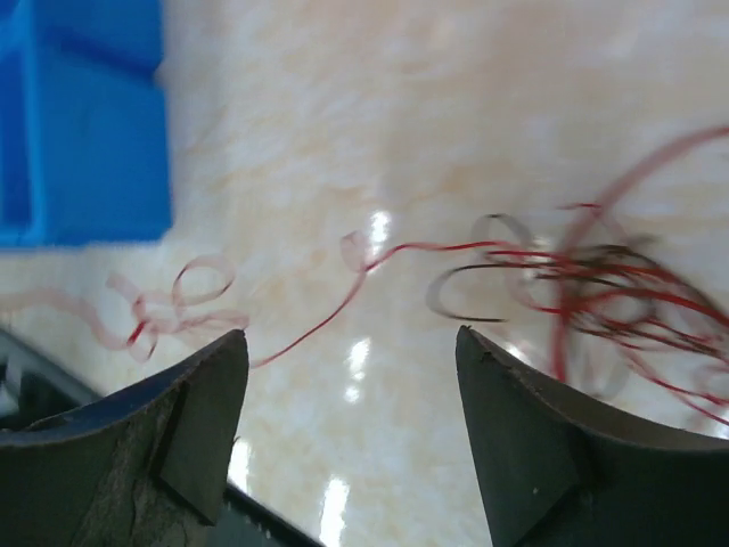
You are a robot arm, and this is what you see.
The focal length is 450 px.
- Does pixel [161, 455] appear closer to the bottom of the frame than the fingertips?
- Yes.
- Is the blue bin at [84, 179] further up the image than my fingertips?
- Yes.
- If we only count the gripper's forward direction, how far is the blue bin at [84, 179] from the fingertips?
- 192 millimetres.
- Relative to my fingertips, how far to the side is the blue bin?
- Should be 207 millimetres left.
